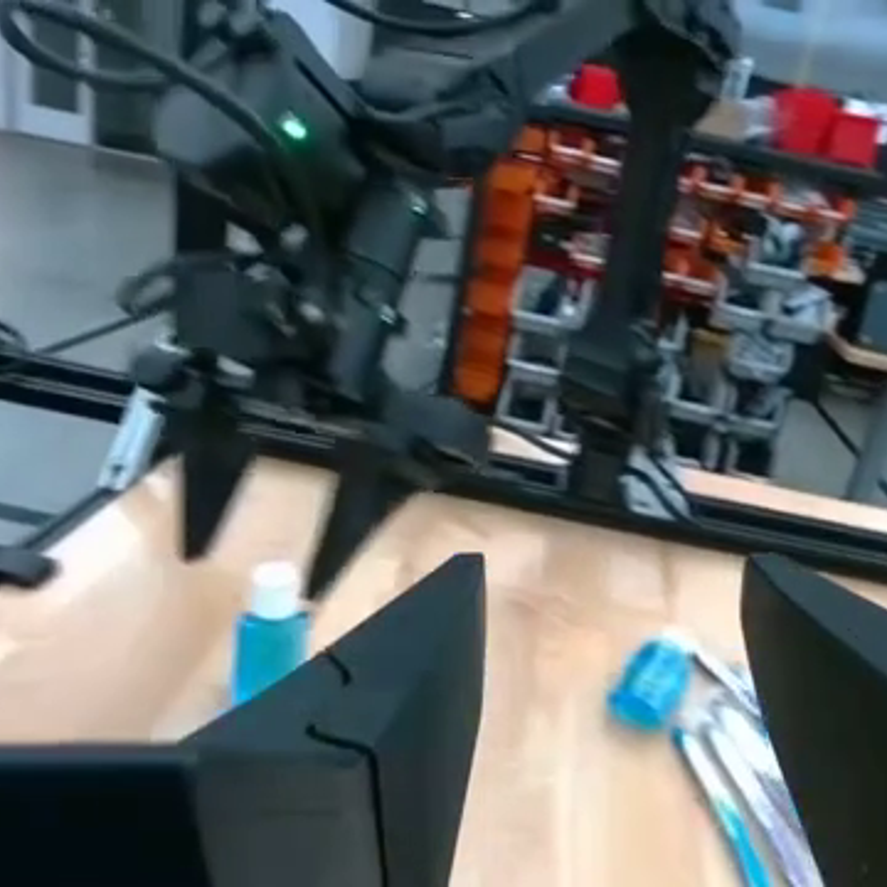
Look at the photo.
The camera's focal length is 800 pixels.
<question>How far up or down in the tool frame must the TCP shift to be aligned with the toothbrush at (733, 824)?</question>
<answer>Shift 10.4 inches down.</answer>
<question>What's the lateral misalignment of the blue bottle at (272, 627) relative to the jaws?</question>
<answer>Just about 5.5 inches left.</answer>
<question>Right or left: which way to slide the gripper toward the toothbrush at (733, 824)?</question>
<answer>Hmm, right.</answer>
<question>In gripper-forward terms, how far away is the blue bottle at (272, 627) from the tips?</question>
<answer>Roughly 9.2 inches.</answer>
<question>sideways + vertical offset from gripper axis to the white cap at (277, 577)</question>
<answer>Shift 5.3 inches left and 5.4 inches down.</answer>
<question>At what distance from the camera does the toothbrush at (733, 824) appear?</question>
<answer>About 15.7 inches.</answer>
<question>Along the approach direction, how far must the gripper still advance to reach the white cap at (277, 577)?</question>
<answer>That'd be 9.4 inches.</answer>
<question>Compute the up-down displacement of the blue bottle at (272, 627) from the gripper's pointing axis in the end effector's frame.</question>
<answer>I'd say 6.3 inches down.</answer>
